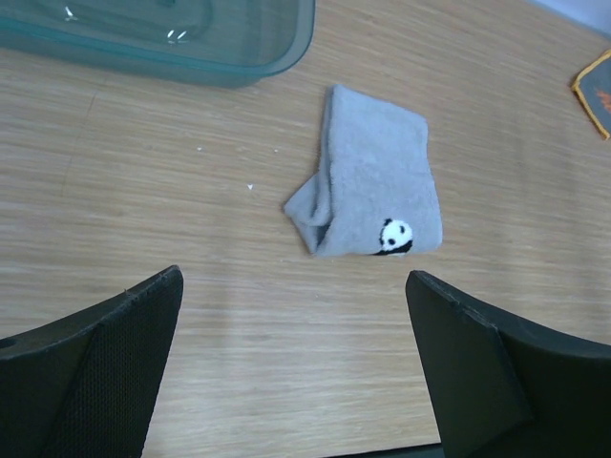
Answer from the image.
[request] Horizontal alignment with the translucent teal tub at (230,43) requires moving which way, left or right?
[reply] left
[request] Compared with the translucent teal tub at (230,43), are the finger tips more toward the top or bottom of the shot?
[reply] bottom
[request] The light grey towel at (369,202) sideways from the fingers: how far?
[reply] right 7.6 centimeters
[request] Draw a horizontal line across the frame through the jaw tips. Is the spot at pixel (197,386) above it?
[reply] no
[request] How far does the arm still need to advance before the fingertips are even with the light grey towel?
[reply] 20.9 centimeters
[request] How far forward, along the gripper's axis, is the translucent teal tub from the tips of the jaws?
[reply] 34.8 centimeters
